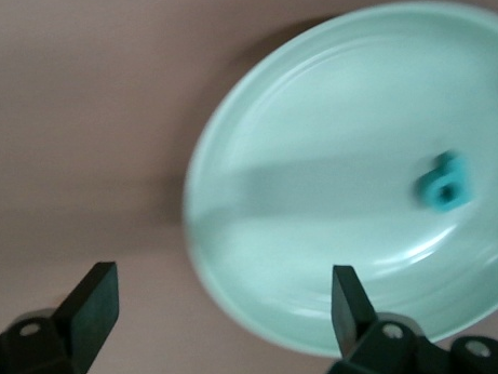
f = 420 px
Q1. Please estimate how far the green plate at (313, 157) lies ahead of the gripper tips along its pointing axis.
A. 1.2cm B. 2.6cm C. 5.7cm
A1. C

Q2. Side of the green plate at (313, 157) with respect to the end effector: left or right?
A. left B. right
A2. B

